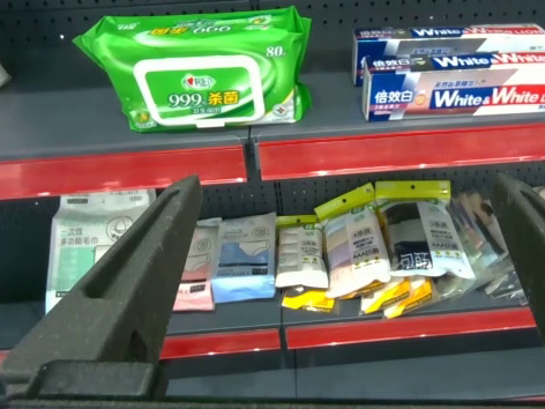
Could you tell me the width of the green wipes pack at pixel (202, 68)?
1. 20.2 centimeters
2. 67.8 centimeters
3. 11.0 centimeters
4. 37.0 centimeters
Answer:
3
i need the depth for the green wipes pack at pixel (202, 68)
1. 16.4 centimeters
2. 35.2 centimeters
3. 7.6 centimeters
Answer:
2
